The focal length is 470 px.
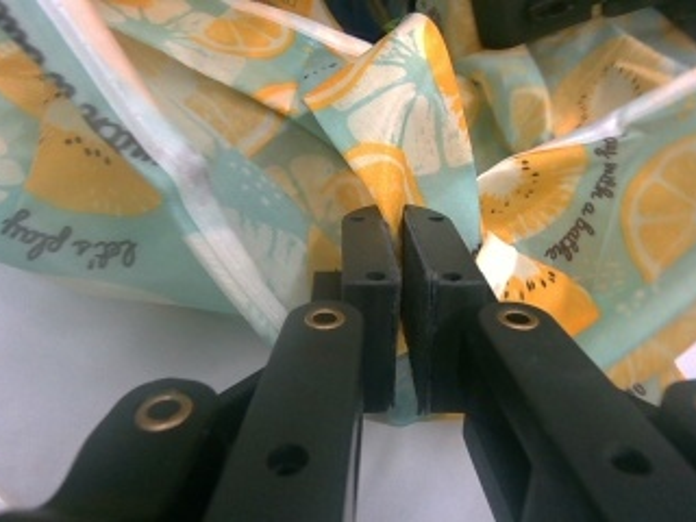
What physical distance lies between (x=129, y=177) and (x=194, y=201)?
0.69 inches

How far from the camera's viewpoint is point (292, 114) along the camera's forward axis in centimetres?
11.3

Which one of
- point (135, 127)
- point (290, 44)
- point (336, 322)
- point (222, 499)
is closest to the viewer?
point (222, 499)

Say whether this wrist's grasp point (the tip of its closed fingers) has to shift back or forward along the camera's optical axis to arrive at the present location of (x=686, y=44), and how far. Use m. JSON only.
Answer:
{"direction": "forward", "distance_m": 0.039}

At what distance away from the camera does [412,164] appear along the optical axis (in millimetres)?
111

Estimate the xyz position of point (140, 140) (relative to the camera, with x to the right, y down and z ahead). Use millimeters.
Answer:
(-43, -25, 98)

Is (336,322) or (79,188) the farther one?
(79,188)

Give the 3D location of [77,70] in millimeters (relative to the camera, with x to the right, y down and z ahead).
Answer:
(-53, -37, 93)

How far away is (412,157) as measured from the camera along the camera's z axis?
110 millimetres

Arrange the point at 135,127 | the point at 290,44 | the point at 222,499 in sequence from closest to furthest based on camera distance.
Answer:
the point at 222,499, the point at 135,127, the point at 290,44

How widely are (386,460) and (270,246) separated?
6.0 cm

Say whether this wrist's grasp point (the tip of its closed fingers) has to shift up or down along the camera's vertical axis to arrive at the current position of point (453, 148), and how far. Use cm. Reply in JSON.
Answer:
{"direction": "up", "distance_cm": 2.2}

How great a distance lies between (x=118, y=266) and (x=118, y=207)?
0.043 feet

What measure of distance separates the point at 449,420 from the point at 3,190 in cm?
12.0

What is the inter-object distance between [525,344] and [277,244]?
0.06 meters

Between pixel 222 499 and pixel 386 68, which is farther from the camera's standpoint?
pixel 386 68

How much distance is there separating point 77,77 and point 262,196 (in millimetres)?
43

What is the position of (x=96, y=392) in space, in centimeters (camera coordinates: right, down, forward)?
(-6.2, 3.2, 11.7)

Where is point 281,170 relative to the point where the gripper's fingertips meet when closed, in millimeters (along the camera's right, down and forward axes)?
(-23, -17, 5)

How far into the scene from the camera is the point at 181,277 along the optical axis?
107 millimetres

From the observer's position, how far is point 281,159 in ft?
0.37

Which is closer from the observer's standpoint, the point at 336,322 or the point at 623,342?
the point at 336,322

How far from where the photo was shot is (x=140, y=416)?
60mm

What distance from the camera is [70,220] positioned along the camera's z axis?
0.11m

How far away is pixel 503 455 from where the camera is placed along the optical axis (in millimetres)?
68

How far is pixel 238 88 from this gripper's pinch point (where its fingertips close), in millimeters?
50

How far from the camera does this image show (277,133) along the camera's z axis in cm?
11.5
